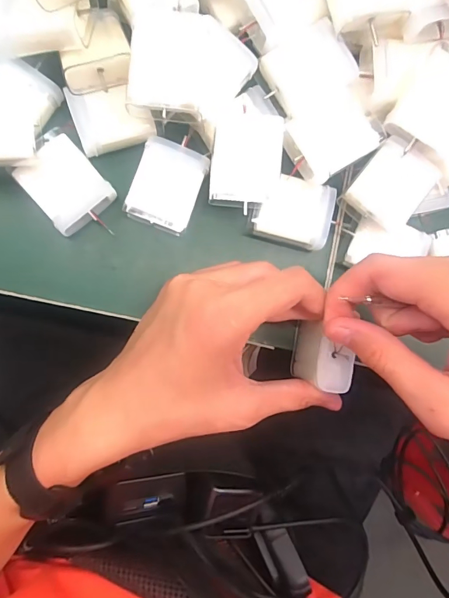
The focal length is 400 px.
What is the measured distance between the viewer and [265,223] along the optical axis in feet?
0.852

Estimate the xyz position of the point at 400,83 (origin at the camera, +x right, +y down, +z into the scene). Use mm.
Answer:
(105, -129, 245)

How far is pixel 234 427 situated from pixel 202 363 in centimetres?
5.0

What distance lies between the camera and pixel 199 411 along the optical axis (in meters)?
0.211

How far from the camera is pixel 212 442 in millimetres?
414

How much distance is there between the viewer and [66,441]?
22.2 cm

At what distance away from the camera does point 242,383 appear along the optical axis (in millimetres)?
222

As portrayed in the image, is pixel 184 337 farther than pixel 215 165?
No

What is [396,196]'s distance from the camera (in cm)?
25.6

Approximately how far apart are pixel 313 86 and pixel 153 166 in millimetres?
109

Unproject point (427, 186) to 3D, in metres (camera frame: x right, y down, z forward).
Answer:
(0.125, -0.070, 0.255)

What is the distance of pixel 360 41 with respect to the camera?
26.1cm

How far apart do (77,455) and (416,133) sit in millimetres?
270

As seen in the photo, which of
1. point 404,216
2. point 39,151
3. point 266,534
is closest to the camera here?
point 39,151

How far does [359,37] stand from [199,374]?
234mm

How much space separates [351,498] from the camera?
0.439 metres

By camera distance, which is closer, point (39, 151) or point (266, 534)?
point (39, 151)

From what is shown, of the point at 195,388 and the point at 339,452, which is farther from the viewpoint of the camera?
the point at 339,452

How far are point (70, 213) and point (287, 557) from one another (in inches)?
13.56

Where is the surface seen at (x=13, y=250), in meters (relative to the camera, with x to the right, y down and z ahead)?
(-0.133, -0.030, 0.249)

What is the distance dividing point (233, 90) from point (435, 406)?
0.662ft

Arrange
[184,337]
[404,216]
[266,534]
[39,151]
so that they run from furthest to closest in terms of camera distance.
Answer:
[266,534] → [404,216] → [39,151] → [184,337]

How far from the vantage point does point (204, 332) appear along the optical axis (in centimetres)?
19.6
